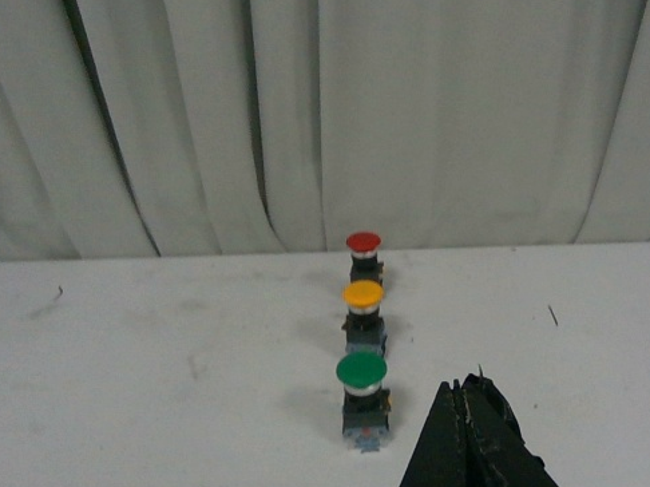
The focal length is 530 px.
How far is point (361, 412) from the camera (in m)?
0.402
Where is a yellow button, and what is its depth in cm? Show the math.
Position in the image: (363, 293)
Opposite edges: (343, 294), (383, 294)
Apparent size = 383 - 343 = 40 px
Physical size ~ 3.7 cm
Depth = focal length * physical size / apparent size = 530 * 3.7 / 40 = 49.0 cm
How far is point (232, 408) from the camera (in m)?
0.468
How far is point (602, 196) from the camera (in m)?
0.659
